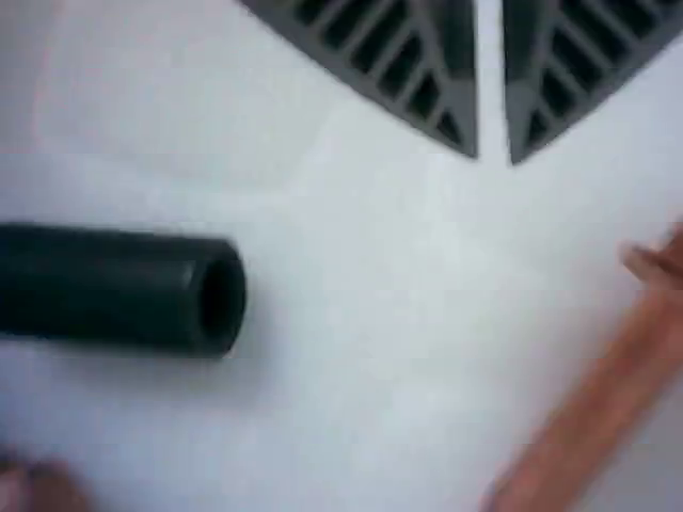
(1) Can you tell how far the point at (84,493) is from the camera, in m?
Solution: Its depth is about 0.173 m.
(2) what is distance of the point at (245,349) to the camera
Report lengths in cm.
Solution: The depth is 16.6 cm.
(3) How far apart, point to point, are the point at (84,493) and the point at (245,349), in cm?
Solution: That's roughly 7.9 cm.
